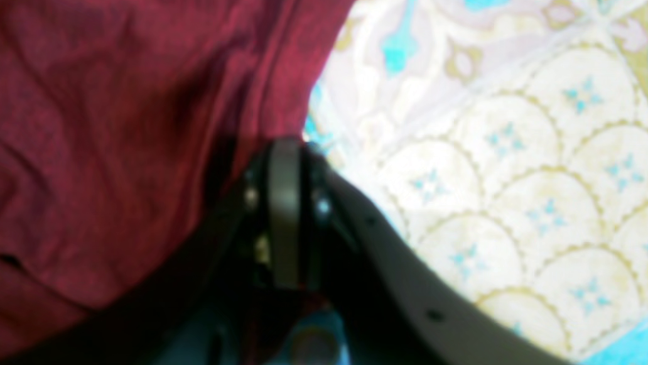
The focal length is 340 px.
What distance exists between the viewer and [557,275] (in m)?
0.11

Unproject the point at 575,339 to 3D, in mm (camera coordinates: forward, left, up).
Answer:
(109, -75, -47)

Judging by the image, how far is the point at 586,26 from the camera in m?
0.10

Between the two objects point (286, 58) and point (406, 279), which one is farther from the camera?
point (286, 58)

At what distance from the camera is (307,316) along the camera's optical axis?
104 millimetres

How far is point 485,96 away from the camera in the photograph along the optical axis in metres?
0.11

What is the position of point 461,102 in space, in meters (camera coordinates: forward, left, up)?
(0.105, -0.040, 0.024)

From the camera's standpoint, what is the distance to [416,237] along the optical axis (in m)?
0.11

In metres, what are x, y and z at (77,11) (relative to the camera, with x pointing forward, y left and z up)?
(0.103, 0.079, 0.055)

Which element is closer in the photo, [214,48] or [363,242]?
[363,242]

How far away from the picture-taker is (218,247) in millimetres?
71

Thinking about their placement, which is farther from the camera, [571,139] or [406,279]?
[571,139]

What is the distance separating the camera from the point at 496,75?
0.346 ft

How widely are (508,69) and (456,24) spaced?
0.065 ft

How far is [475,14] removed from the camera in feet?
0.34

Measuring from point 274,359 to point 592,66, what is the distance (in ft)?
0.42

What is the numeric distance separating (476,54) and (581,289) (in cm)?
7.6

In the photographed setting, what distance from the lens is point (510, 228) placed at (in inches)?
4.22

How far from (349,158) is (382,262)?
1.68 inches

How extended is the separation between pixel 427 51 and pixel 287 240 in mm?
68

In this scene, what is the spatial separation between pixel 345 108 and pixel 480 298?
70 millimetres
